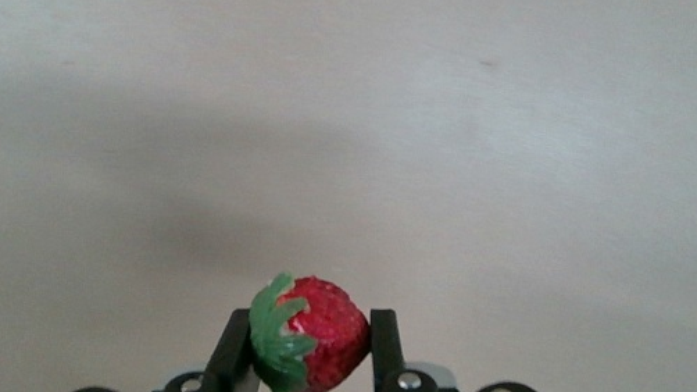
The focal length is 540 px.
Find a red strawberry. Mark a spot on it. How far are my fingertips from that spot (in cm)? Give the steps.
Where the fingertips would meet: pixel (313, 337), depth ≈ 16.4 cm
Red strawberry: pixel (310, 334), depth ≈ 13.6 cm
Forward = object depth − fingertip depth = 13.6 − 16.4 = -2.8 cm
Right of the fingertips ≈ 0.1 cm
Down from the fingertips ≈ -1.1 cm
Total distance = √(forward² + right² + down²) = √((-2.8)² + 0.1² + (-1.1)²) = 3.0 cm
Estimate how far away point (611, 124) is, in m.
0.308
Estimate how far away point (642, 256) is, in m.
0.313
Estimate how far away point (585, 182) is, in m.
0.310
